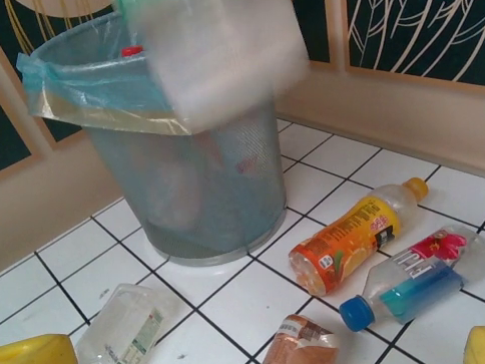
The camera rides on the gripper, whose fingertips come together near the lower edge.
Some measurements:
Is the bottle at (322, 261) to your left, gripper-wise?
No
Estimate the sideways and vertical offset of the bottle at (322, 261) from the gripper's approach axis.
6.4 cm to the right and 16.5 cm down
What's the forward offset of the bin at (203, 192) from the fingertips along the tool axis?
33.1 cm
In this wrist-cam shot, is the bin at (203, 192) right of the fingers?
No
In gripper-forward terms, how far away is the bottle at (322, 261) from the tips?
27.9 cm
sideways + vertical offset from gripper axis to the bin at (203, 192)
6.3 cm to the left and 10.9 cm down
